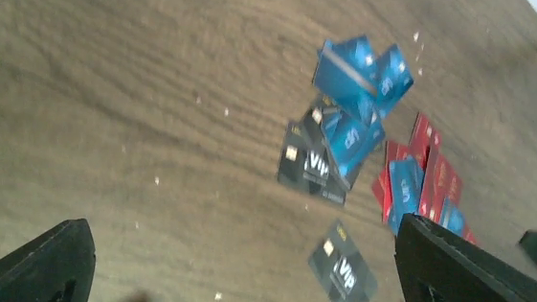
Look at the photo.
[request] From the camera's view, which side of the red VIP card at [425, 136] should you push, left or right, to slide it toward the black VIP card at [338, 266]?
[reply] right
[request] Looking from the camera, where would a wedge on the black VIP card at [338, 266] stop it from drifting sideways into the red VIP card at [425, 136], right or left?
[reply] right
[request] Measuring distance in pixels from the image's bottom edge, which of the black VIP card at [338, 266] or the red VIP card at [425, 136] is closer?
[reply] the black VIP card
